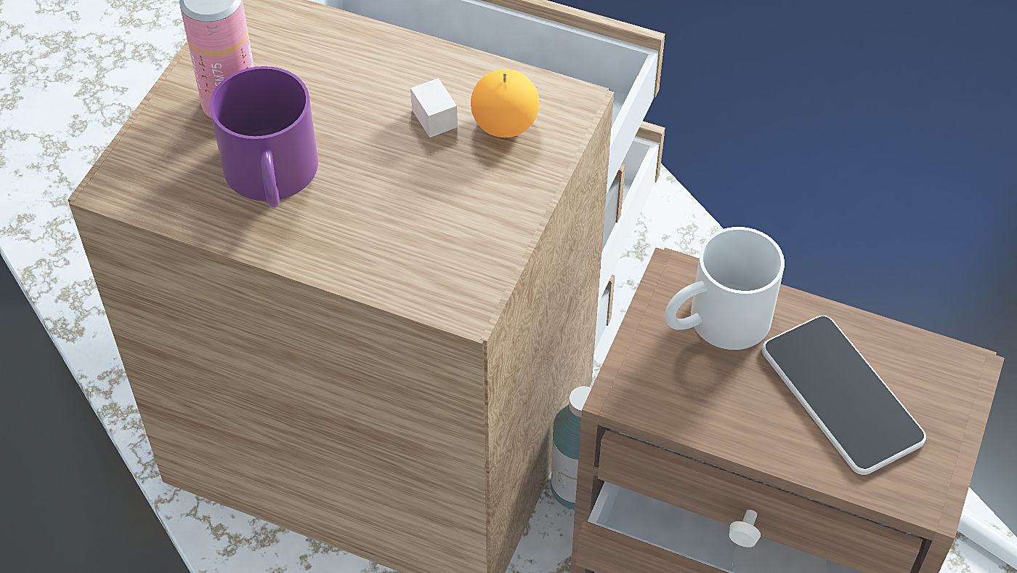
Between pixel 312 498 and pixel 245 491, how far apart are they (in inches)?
3.65

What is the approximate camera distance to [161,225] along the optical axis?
1.40 metres

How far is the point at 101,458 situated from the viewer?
2.85 meters

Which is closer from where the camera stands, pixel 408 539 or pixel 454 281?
pixel 454 281

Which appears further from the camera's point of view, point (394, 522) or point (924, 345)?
point (394, 522)

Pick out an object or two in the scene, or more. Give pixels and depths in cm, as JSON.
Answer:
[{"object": "can", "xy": [216, 42], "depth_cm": 138.3}, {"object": "mug", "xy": [727, 307], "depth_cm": 141.2}]

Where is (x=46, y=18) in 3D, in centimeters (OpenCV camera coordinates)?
(-64.5, -37.3, 224.4)

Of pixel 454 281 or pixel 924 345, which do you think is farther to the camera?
pixel 924 345

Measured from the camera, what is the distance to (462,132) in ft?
4.80

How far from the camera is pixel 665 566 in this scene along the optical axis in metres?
1.46

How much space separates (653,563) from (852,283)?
67.99 inches

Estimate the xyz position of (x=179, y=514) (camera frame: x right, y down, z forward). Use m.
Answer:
(-0.362, 0.251, 1.774)

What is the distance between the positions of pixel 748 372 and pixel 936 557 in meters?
0.23

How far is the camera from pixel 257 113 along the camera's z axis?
1441 millimetres

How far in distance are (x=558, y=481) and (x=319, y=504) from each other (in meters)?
0.26

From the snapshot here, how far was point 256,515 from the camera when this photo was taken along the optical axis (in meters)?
1.77

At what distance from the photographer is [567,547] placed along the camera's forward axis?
175.0 centimetres

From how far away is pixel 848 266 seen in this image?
10.202 ft
